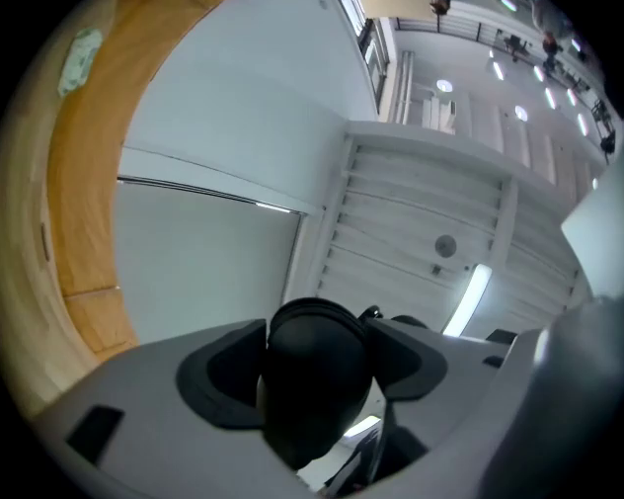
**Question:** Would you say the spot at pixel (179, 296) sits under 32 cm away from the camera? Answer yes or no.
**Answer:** no

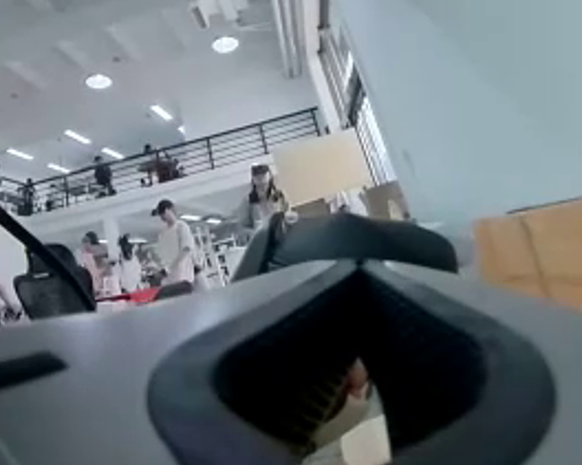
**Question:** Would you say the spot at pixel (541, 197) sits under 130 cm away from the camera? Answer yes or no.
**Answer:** yes

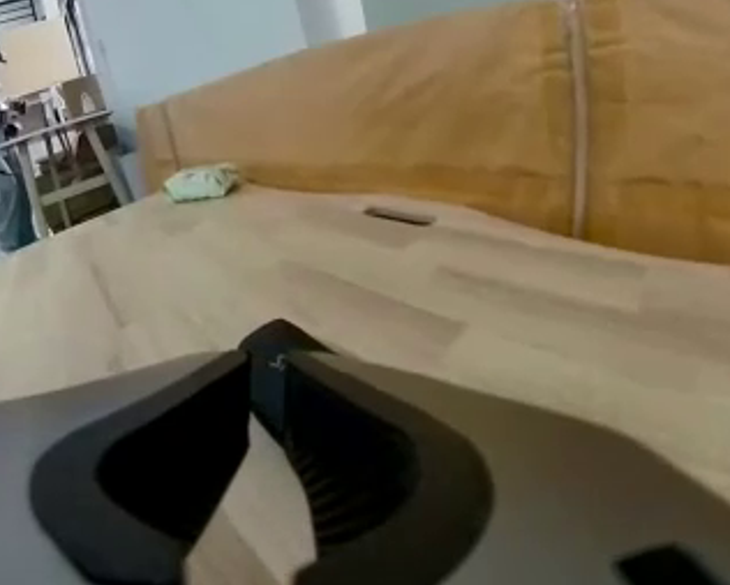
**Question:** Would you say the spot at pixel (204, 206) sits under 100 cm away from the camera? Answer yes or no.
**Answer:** yes

